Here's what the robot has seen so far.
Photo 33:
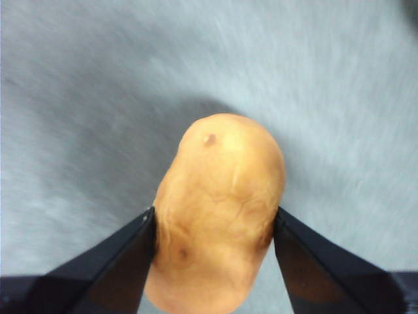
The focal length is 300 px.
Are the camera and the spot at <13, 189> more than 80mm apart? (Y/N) Y
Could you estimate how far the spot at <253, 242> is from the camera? approximately 114mm
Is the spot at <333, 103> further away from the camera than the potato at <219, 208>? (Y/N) Y
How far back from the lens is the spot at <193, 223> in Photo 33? approximately 111mm
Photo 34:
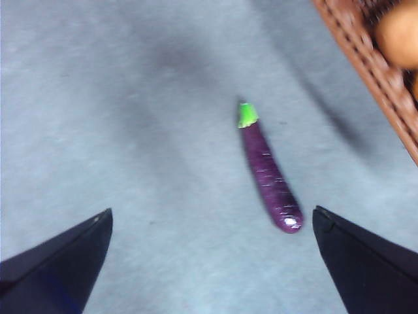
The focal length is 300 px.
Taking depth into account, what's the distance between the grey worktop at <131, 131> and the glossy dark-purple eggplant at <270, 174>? approximately 197mm
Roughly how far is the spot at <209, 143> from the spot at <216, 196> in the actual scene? approximately 72mm
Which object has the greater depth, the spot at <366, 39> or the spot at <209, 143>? the spot at <209, 143>
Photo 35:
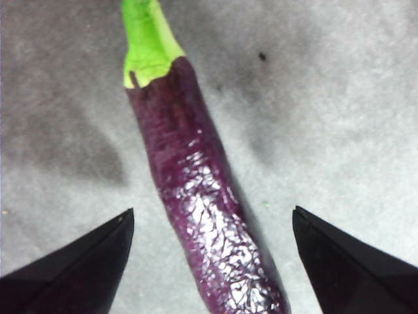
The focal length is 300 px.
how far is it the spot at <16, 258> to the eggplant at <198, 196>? approximately 105mm
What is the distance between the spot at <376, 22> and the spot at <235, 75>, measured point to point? approximately 73mm
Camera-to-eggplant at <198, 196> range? approximately 125mm
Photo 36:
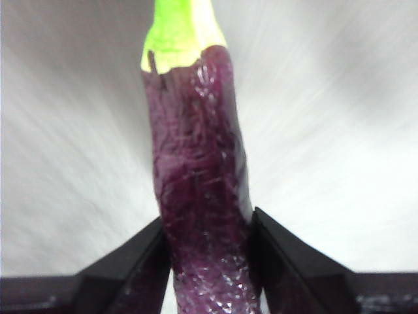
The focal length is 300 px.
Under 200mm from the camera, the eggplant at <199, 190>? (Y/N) Y
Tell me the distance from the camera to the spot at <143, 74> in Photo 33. approximately 190mm
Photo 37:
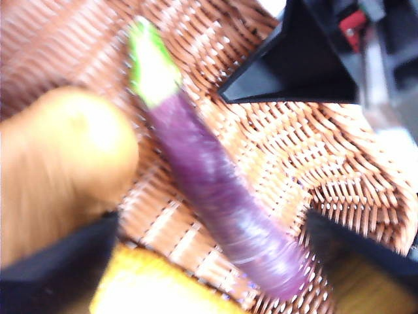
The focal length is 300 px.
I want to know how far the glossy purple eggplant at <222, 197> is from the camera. approximately 183mm
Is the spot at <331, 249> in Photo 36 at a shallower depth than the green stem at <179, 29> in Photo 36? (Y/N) N
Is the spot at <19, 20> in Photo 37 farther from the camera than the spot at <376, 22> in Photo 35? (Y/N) Y
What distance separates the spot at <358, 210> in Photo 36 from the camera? approximately 259mm
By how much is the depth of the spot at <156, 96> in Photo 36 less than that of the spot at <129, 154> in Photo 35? 57mm
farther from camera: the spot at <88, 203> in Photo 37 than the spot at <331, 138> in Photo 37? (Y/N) N
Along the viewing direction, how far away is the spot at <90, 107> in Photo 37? approximately 160mm
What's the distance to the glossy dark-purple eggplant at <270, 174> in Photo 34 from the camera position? approximately 366mm
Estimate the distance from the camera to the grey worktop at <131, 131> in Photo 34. approximately 409mm
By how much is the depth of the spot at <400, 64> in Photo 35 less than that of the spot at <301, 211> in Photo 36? 102mm
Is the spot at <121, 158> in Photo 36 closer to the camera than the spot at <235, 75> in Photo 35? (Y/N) N
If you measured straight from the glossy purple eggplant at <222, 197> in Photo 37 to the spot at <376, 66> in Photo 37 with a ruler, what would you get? approximately 112mm
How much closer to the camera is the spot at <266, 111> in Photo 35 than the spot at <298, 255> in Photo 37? 35mm
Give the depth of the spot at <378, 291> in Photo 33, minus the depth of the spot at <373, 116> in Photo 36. -184mm
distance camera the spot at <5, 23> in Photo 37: approximately 172mm
